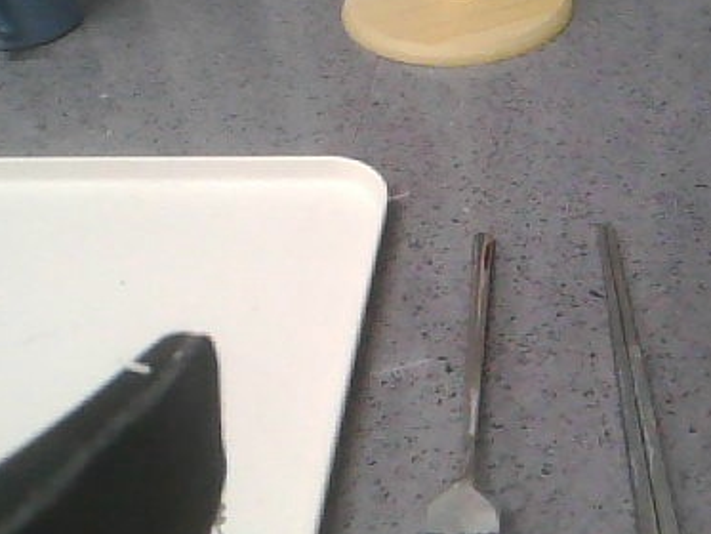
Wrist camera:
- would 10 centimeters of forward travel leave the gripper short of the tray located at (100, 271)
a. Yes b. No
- a.
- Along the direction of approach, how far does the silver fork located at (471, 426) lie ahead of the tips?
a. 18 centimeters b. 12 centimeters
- a.
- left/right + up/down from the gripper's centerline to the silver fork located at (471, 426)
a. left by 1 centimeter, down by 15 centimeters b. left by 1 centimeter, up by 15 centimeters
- a.
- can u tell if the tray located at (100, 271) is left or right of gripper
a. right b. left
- b.
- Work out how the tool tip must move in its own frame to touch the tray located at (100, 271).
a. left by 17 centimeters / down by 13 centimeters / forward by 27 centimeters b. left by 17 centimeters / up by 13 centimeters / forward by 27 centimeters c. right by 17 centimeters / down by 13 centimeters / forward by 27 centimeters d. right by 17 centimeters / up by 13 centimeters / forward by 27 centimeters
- a.
